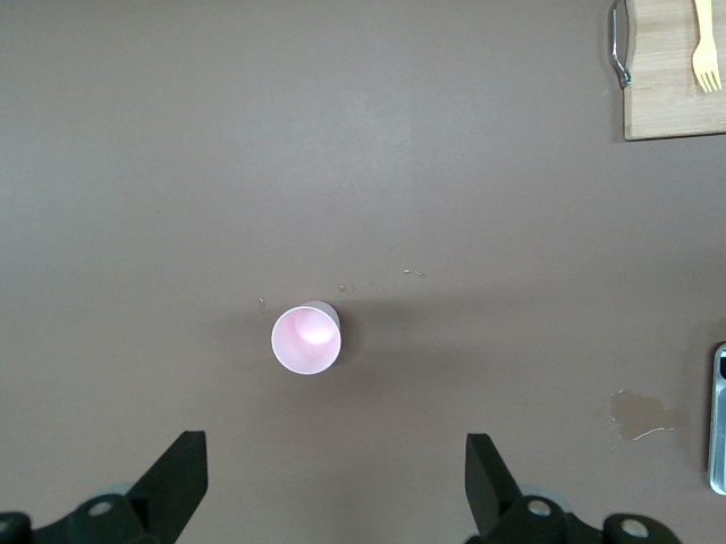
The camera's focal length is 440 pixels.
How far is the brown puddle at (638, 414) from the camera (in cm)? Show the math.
Real span ≈ 8.9 cm
Edge pixels: (611, 414), (681, 414)
Span in pixels = 681 − 611 = 70 px
Depth = focal length × real span / span in pixels = 440 × 8.9 / 70 = 55.9 cm
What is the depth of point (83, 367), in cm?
57.1
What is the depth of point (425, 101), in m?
0.513
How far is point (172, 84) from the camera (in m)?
0.516
